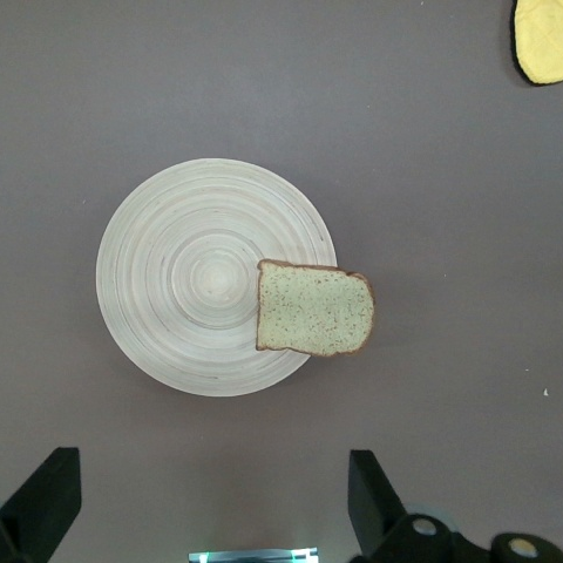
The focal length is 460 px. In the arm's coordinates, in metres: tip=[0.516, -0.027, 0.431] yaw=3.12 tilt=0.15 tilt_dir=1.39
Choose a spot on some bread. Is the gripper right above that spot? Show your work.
Bread: at (316, 307)
Going straight down, the gripper lands at: (244, 258)
Offset right in the image ≈ 0.085 m
Offset up in the image ≈ -0.053 m
Image right, in the arm's axes = (cos(yaw), sin(yaw)) = (cos(3.12), sin(3.12)) = (-1.000, 0.022)
Image up, in the arm's axes = (-sin(yaw), cos(yaw)) = (-0.022, -1.000)
Move = offset right * image right + offset up * image up = 0.085 * (-1.000, 0.022) + (-0.053) * (-0.022, -1.000) = (-0.084, 0.055) m
New position = tip + move = (0.516, -0.027) + (-0.084, 0.055) = (0.432, 0.028) m
Length of the move = sqrt((-0.084)^2 + 0.055^2) = 0.100 m
Lined up (within 0.02 m)? 0.100 >= 0.02, so no
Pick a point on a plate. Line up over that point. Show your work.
Plate: at (188, 237)
Going straight down, the gripper lands at: (244, 258)
Offset right in the image ≈ -0.071 m
Offset up in the image ≈ 0.028 m
Image right, in the arm's axes = (cos(yaw), sin(yaw)) = (cos(3.12), sin(3.12)) = (-1.000, 0.022)
Image up, in the arm's axes = (-sin(yaw), cos(yaw)) = (-0.022, -1.000)
Move = offset right * image right + offset up * image up = -0.071 * (-1.000, 0.022) + 0.028 * (-0.022, -1.000) = (0.070, -0.030) m
New position = tip + move = (0.516, -0.027) + (0.070, -0.030) = (0.586, -0.057) m
Length of the move = sqrt(0.070^2 + (-0.030)^2) = 0.076 m
Lined up before moving (within 0.02 m)? 0.076 >= 0.02, so no
